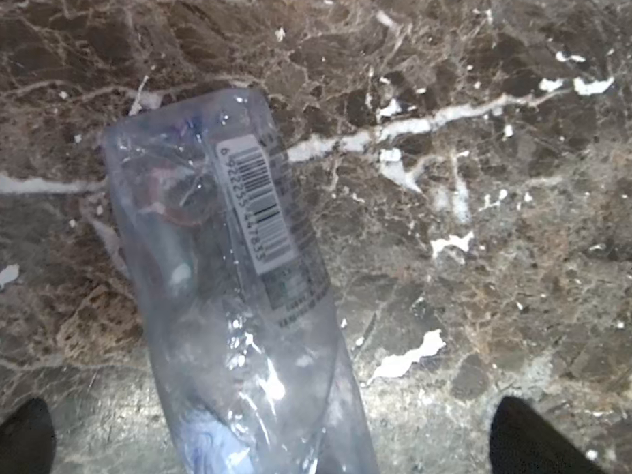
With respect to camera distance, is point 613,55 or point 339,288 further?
point 613,55

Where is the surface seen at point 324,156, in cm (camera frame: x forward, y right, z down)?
(17.1, 0.2, -2.9)

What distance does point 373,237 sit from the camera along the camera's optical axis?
0.18 m

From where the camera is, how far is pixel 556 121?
0.668 ft

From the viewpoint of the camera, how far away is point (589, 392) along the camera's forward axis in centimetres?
22.3

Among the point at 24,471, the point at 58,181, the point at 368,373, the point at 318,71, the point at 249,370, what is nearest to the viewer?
the point at 24,471

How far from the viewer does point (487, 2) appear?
7.35 inches

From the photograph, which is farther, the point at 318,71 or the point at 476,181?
the point at 476,181

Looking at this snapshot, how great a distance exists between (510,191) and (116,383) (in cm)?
16.6

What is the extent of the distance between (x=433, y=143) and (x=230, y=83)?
0.08m

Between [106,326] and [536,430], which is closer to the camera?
[536,430]

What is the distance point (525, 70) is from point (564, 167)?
4.3 cm

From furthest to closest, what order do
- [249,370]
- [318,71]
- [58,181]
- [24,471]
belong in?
1. [318,71]
2. [58,181]
3. [249,370]
4. [24,471]

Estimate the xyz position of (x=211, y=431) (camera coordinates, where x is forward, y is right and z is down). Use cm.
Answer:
(11.4, -2.5, 4.1)

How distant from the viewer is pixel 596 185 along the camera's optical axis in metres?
0.21

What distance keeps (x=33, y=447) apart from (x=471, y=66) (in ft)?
0.60

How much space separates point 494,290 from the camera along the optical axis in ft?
0.66

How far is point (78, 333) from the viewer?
0.15 metres

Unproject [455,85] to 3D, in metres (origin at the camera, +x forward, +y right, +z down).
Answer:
(0.186, 0.056, -0.058)

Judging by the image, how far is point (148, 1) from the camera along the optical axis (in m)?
0.14

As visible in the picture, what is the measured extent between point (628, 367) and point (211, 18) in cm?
22.5

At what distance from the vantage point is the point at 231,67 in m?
0.16

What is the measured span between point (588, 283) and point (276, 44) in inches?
6.47
